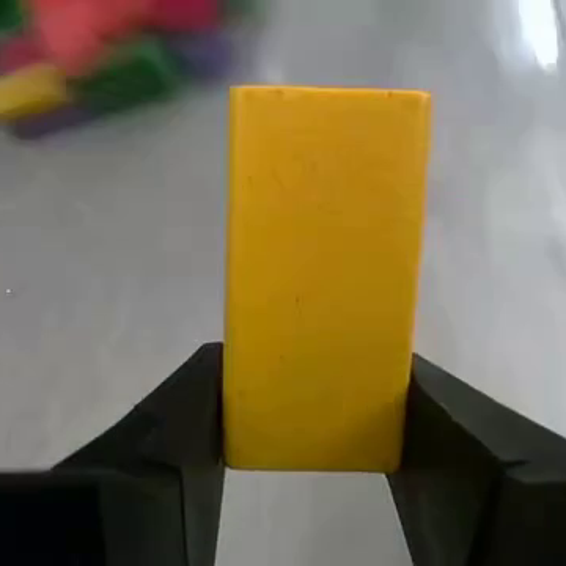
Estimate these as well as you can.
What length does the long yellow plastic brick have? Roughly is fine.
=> ~2 inches
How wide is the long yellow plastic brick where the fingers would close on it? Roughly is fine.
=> ~1 inch
